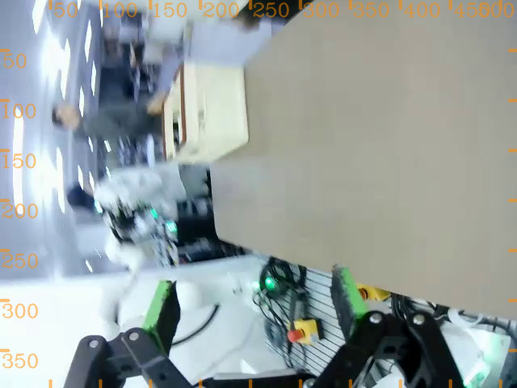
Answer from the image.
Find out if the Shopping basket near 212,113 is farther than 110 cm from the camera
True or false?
false
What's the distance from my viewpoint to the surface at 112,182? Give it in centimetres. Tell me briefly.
178.8 cm or so.
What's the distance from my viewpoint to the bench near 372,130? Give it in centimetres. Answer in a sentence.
It's about 45.5 cm away.
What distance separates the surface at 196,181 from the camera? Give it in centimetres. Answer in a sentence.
It's roughly 212.4 cm from the lens.
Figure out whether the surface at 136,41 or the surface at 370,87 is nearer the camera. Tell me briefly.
Looks like the surface at 370,87.
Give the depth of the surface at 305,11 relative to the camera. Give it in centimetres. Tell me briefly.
Roughly 56.6 cm from the viewpoint.
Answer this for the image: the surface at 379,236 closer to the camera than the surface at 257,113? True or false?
true
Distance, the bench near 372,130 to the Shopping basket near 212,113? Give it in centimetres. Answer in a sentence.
They're about 51.4 cm apart.
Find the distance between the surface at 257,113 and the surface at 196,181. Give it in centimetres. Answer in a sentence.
The distance is about 139.7 cm.
